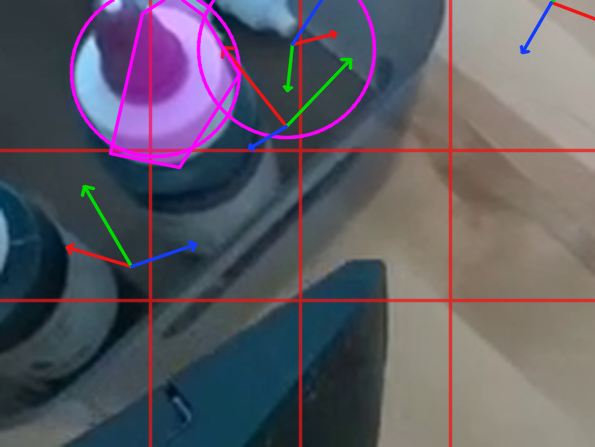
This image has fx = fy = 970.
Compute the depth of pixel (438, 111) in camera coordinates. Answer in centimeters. 28.9 cm
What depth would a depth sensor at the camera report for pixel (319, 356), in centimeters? 8.3 cm
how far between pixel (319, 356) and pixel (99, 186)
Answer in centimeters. 21.6 cm
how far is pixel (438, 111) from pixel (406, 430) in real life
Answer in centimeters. 9.3 cm
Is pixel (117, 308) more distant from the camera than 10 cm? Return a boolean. true
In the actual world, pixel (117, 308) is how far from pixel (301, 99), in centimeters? 7.7 cm
